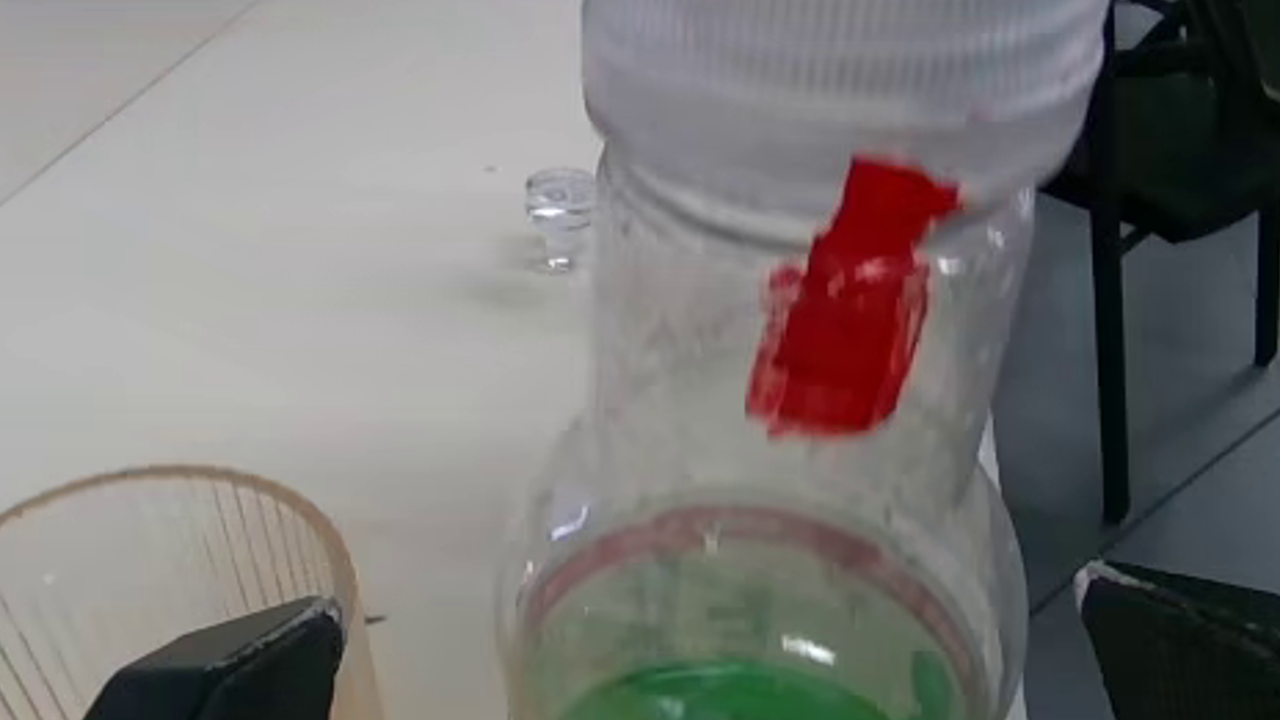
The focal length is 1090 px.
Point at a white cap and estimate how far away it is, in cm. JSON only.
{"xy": [798, 15], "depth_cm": 6.7}
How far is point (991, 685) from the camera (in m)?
0.128
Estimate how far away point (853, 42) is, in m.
0.067
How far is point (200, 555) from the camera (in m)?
0.193
